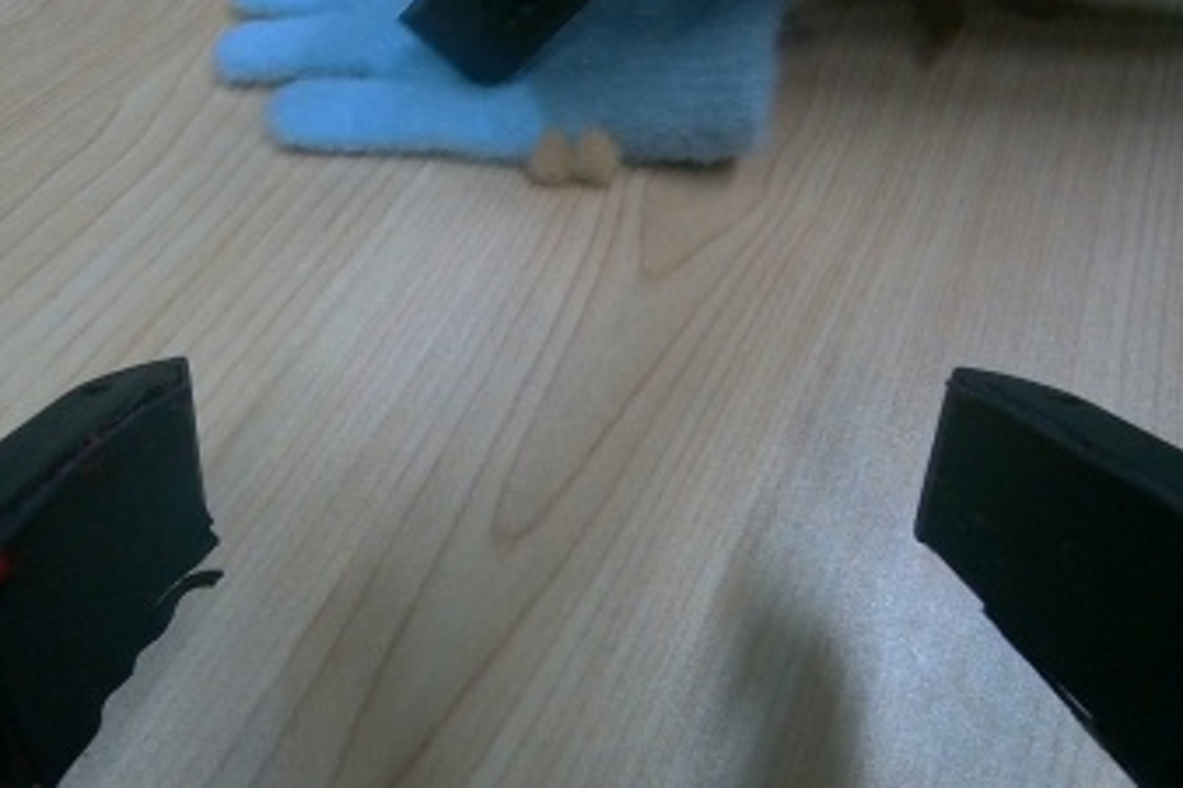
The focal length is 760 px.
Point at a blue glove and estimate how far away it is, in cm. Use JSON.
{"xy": [645, 82], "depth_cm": 15.2}
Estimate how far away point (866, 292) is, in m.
0.141
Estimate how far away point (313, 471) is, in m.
0.126
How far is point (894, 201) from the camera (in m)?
0.153
